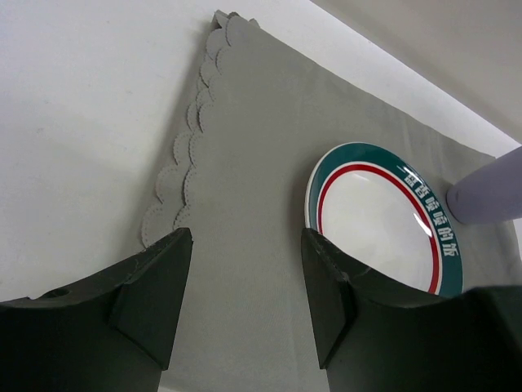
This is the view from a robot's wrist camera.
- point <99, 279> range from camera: 85 millimeters.
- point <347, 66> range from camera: 433 millimeters.
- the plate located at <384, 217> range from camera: 338 millimeters.
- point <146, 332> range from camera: 90 millimeters.
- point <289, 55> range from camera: 367 millimeters.
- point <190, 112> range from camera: 267 millimeters.
